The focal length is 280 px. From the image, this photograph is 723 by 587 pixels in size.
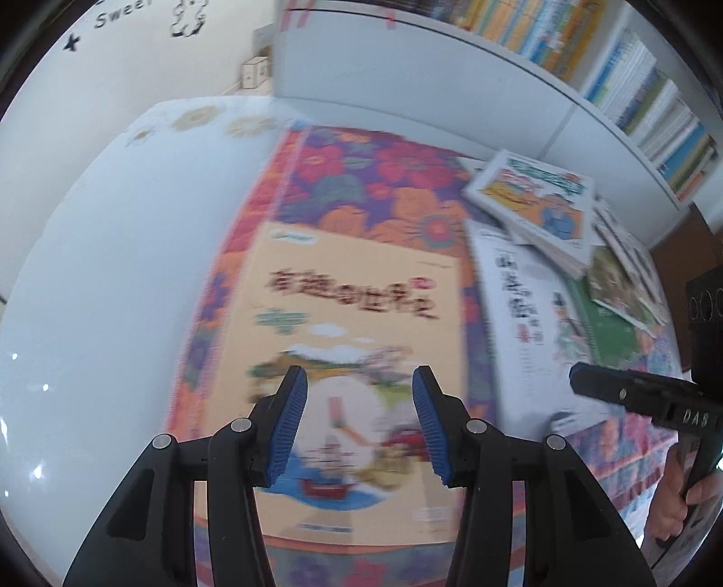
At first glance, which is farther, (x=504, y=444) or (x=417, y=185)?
(x=417, y=185)

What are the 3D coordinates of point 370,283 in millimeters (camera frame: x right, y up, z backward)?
(9, 12, -204)

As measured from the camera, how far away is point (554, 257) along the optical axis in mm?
243

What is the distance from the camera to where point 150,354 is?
162 millimetres

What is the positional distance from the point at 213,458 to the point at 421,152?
1.220ft

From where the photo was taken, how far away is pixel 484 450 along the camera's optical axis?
6.1 centimetres

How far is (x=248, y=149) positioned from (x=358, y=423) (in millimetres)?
316

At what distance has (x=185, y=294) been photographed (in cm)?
18.9

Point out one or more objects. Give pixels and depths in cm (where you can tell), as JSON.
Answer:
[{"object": "orange picture book", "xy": [357, 307], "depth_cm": 19.3}, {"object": "white book", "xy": [520, 316], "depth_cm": 21.9}, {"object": "glossy white table", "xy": [113, 271]}, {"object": "bookshelf", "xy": [633, 81]}, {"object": "green book", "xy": [615, 325]}, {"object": "floral cloth", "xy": [362, 181], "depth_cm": 26.1}]

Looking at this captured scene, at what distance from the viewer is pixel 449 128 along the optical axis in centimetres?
38.4

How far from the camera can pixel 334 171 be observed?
0.856ft

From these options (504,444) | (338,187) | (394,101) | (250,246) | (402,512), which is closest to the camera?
(504,444)

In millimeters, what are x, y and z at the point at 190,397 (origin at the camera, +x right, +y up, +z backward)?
(-111, -65, -153)

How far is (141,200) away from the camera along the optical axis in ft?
0.75

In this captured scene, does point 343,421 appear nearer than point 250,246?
Yes

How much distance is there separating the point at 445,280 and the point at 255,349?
0.15 metres

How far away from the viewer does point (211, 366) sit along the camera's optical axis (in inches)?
6.45

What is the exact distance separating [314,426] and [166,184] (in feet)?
0.98
